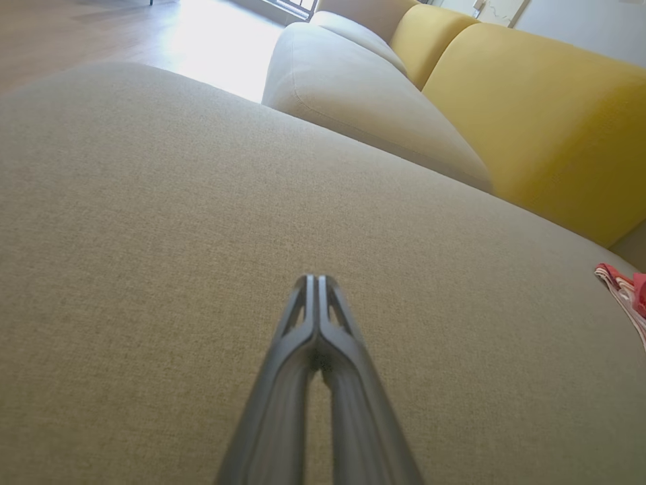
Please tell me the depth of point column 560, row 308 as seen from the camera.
about 33.8 cm
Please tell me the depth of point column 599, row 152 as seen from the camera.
about 70.5 cm
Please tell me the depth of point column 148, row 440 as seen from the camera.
about 14.1 cm
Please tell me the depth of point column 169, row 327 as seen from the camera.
about 17.1 cm
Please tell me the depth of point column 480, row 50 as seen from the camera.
about 123.4 cm
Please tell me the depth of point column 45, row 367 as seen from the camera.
about 13.8 cm
